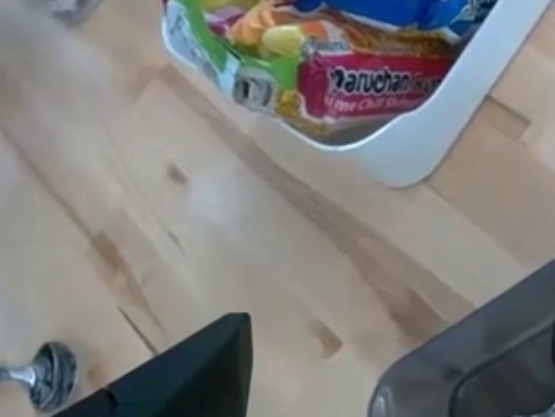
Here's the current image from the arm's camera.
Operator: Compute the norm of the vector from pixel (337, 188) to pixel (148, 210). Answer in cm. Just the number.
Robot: 12.9
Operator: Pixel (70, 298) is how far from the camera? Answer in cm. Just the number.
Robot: 38.9
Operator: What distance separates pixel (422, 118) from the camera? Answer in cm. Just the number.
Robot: 23.9
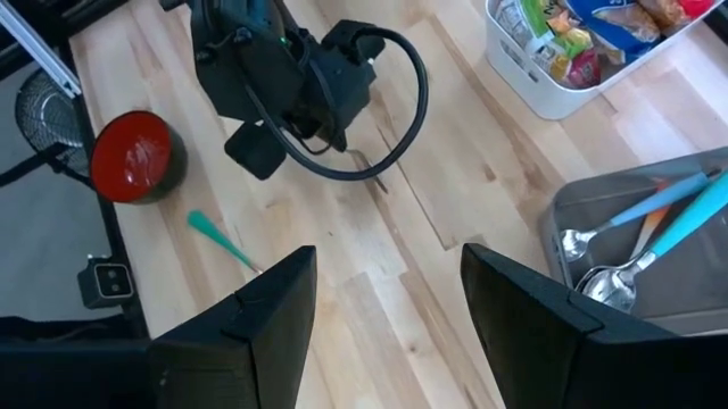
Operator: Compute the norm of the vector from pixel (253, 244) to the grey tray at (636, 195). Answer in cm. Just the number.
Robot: 41.4
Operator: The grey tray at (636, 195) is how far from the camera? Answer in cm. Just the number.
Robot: 36.1
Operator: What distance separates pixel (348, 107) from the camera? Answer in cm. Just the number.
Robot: 31.7
